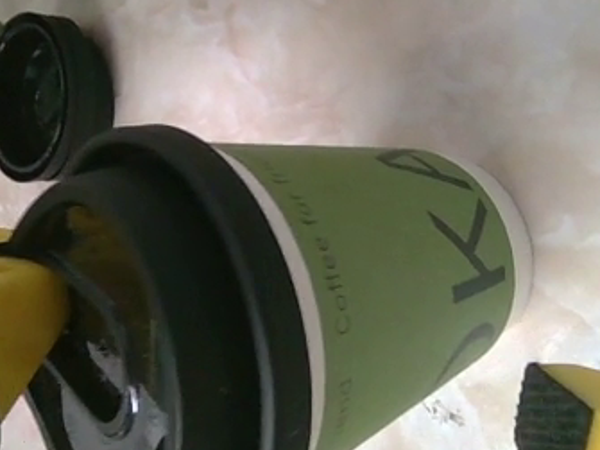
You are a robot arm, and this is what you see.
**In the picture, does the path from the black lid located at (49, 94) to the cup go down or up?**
Down.

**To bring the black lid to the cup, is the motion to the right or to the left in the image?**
Right.

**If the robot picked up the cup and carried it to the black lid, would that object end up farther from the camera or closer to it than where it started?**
Farther.

